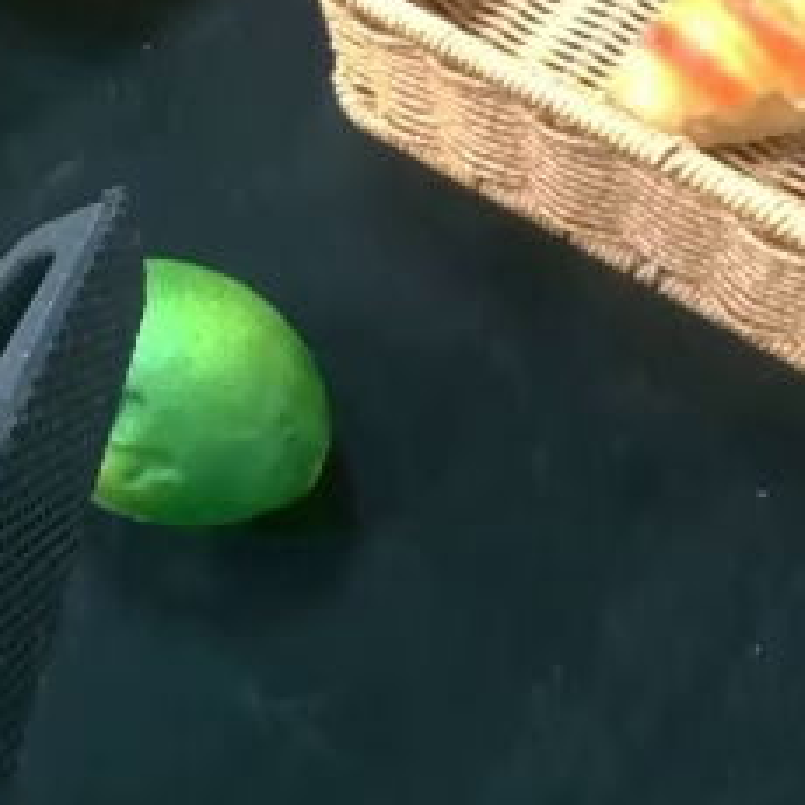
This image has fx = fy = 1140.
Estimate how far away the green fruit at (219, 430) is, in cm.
27.7
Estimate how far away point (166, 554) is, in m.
0.307
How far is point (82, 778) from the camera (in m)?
0.283
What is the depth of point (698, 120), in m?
0.318
